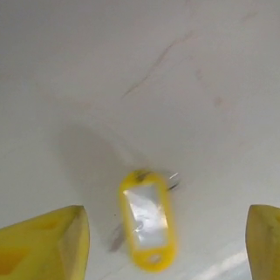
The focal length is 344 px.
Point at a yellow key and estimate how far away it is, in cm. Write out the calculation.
Pixel: (146, 218)
Edges: (145, 169), (150, 271)
Span in the image = √((150 − 145)² + (271 − 169)²) = 102 px
Actual span ≈ 4.6 cm
Distance from the camera = focal length × actual span / span in the image = 344 × 4.6 / 102 = 15.5 cm
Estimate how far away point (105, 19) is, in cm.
16.8
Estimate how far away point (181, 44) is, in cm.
16.7
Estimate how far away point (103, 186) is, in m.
0.162
